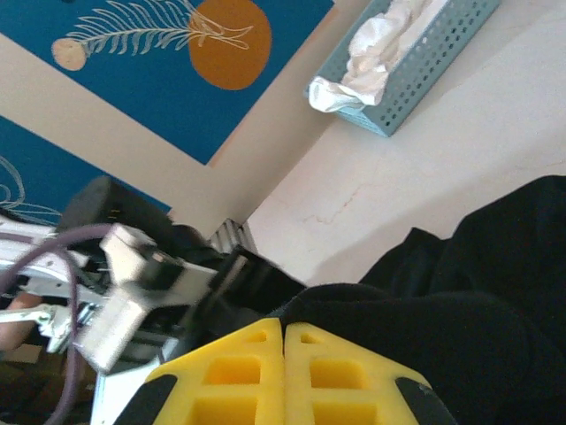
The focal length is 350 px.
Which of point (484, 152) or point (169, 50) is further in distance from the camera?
point (169, 50)

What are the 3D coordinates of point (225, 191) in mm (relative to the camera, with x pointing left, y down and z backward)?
(126, -48, -795)

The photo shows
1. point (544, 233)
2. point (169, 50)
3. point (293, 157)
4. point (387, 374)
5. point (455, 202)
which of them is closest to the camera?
point (387, 374)

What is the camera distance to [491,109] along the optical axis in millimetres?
453

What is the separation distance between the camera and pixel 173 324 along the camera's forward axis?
19.8cm

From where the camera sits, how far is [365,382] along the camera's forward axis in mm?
65

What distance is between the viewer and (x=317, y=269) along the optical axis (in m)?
0.544

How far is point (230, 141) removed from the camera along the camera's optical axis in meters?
0.736

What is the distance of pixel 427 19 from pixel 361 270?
14.92 inches

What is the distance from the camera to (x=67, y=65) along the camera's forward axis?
584mm

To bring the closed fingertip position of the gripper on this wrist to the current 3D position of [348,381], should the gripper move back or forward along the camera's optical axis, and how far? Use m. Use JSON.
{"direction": "back", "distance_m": 0.022}

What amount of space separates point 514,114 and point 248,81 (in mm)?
459

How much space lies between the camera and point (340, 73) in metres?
0.664

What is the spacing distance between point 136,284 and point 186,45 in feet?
1.879

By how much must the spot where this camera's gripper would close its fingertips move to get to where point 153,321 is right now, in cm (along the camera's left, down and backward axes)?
(6.7, 2.3, -8.4)

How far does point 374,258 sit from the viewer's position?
47.6cm

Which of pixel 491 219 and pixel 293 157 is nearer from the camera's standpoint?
pixel 491 219

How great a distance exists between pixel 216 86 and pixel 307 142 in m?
0.227

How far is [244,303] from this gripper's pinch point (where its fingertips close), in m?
0.139

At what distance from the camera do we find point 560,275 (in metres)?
0.289

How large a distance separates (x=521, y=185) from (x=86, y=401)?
10.358 ft

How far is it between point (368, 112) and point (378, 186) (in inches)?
4.46

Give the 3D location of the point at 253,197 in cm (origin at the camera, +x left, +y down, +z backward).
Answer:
(6.6, -3.5, -82.2)

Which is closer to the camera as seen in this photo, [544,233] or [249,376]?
[249,376]

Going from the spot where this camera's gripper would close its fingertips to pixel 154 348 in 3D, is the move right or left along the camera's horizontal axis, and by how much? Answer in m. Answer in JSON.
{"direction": "left", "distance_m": 0.070}

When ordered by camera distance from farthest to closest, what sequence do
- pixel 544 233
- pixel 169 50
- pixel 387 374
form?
pixel 169 50 > pixel 544 233 > pixel 387 374

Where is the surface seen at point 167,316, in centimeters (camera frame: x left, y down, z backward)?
(6.2, 5.7, -19.0)
